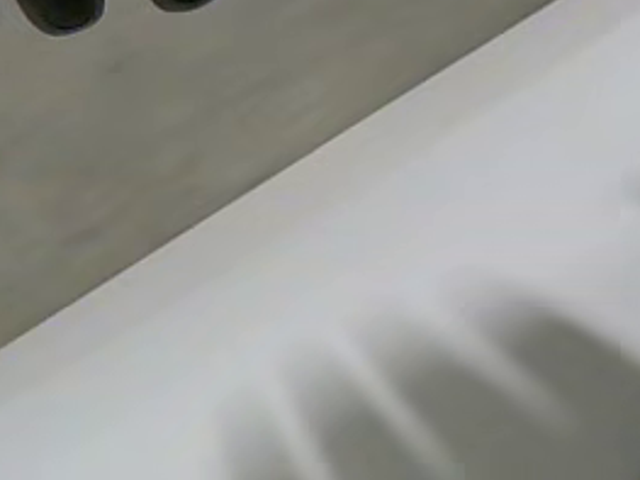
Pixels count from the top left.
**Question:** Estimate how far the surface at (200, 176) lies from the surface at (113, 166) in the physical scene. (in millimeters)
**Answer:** Around 50 millimeters

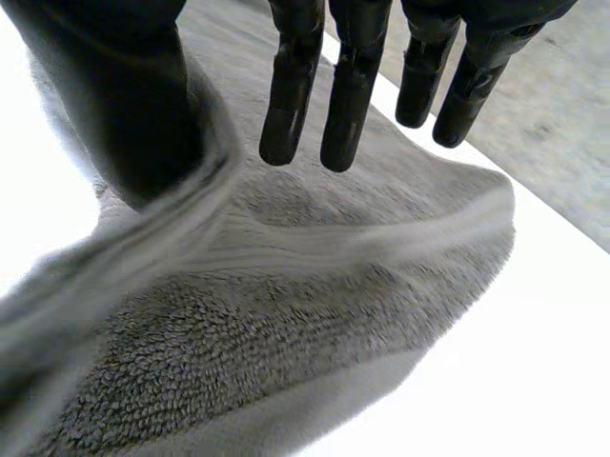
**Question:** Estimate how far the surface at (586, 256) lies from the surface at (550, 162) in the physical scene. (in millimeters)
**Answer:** Around 154 millimeters

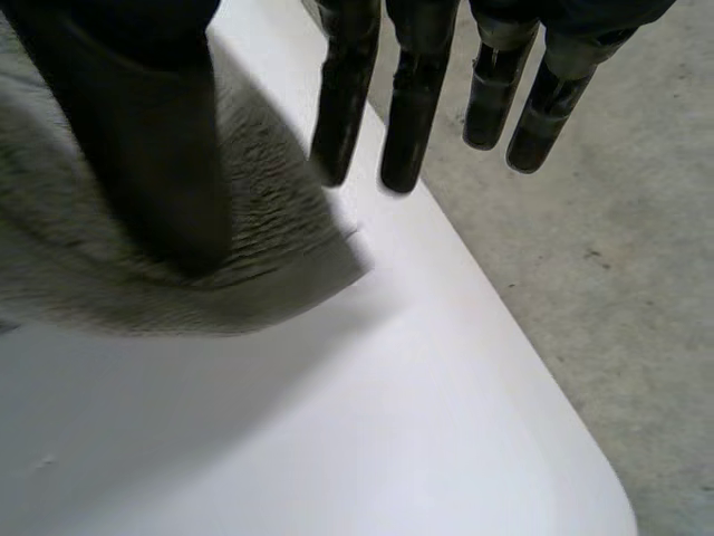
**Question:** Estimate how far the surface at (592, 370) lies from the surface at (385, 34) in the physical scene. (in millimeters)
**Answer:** Around 456 millimeters

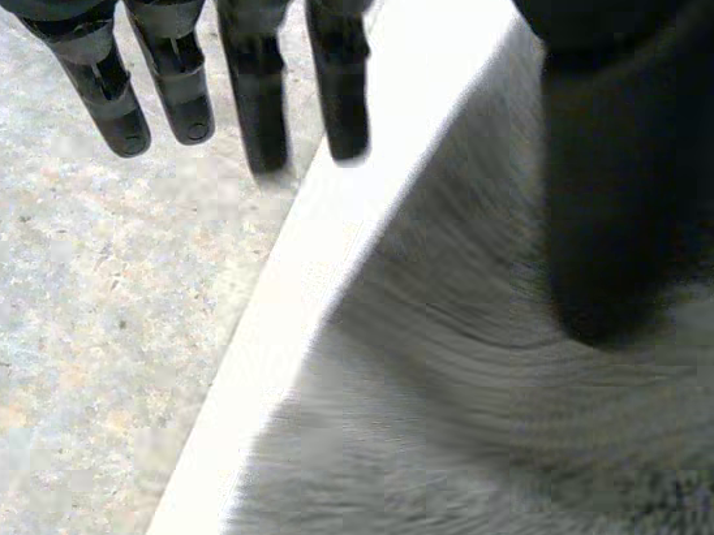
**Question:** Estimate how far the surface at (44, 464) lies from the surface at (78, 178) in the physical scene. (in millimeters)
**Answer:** Around 251 millimeters

